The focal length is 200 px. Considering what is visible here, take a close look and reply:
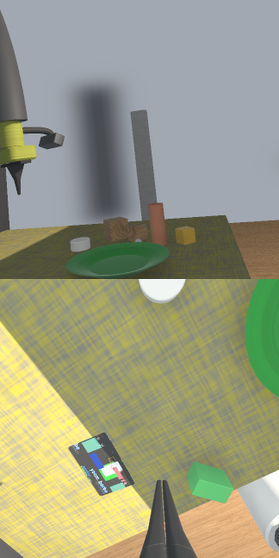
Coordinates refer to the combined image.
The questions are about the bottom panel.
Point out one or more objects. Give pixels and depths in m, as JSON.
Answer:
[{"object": "block", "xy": [209, 483], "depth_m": 0.235}, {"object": "card", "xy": [101, 464], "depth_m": 0.274}]

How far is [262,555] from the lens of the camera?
1.656 m

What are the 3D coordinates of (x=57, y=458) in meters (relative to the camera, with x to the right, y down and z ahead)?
(-0.105, 0.051, 0.274)

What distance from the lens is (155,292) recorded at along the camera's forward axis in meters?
0.176

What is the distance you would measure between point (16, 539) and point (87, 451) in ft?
0.663

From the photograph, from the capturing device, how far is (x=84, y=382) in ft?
0.764

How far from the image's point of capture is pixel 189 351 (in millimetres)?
214

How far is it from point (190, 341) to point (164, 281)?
0.062 m

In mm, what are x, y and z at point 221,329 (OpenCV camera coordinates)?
(85, -93, 203)

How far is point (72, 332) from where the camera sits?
21.2cm

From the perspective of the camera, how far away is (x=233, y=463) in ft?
0.870

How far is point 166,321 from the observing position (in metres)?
0.203

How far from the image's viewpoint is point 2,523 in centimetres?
32.5
